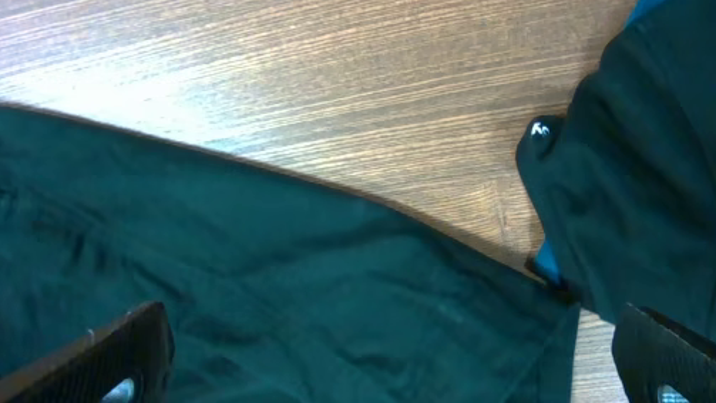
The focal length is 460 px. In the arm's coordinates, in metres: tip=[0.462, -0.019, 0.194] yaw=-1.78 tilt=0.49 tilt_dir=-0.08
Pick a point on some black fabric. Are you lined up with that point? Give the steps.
Black fabric: at (674, 212)
Going straight down, the gripper lands at: (425, 229)
Gap right in the picture ≈ 0.141 m
Gap up in the picture ≈ 0.014 m
Picture right, in the arm's axes = (cos(yaw), sin(yaw)) = (cos(-1.78), sin(-1.78)) = (-0.208, -0.978)
Picture up, in the arm's axes = (-sin(yaw), cos(yaw)) = (0.978, -0.208)
Move = gap right × picture right + gap up × picture up = 0.141 × (-0.208, -0.978) + 0.014 × (0.978, -0.208) = (-0.016, -0.141) m
Goal = tip + move = (0.462, -0.019) + (-0.016, -0.141) = (0.446, -0.160) m
Length of the move = √((-0.016)² + (-0.141)²) = 0.142 m
Lined up (within 0.02 m)? 0.142 ≥ 0.02, so no
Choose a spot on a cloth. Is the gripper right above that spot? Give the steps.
Cloth: at (342, 313)
Going straight down, the gripper lands at: (425, 229)
Gap right in the picture ≈ -0.054 m
Gap up in the picture ≈ -0.055 m
Picture right, in the arm's axes = (cos(yaw), sin(yaw)) = (cos(-1.78), sin(-1.78)) = (-0.208, -0.978)
Picture up, in the arm's axes = (-sin(yaw), cos(yaw)) = (0.978, -0.208)
Move = gap right × picture right + gap up × picture up = -0.054 × (-0.208, -0.978) + (-0.055) × (0.978, -0.208) = (-0.043, 0.064) m
Goal = tip + move = (0.462, -0.019) + (-0.043, 0.064) = (0.419, 0.045) m
Length of the move = √((-0.043)² + 0.064²) = 0.077 m
Lined up (within 0.02 m)? 0.077 ≥ 0.02, so no
